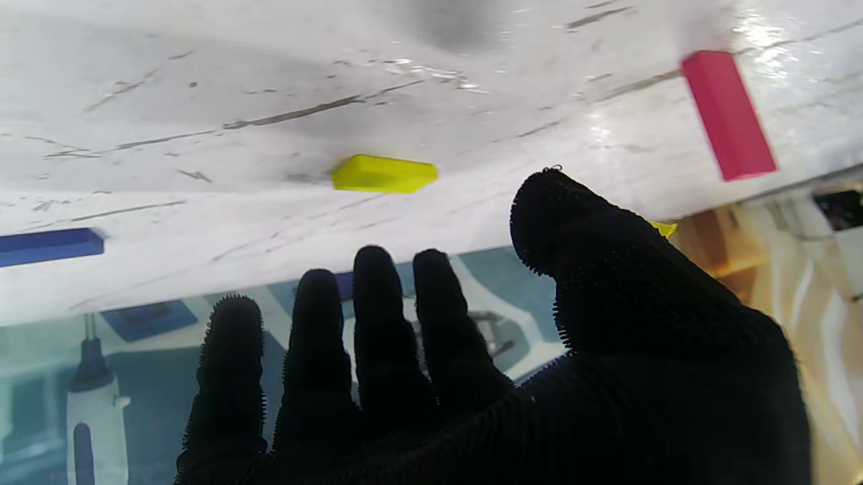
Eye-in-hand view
how long the yellow domino @ (384, 173) in real life
Tell me briefly. -> I'd put the yellow domino @ (384, 173) at 0.046 m.
Find the distance between the yellow domino @ (384, 173) and the camera. Tell me briefly. -> It's about 0.145 m away.
